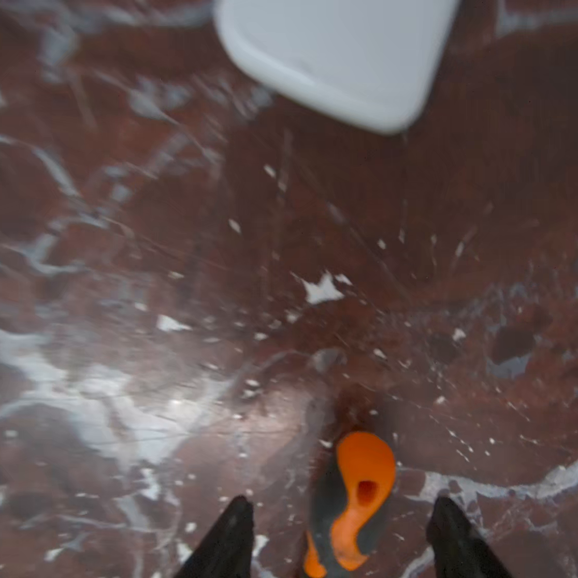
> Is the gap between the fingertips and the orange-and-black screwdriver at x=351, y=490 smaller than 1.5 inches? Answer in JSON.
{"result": true}
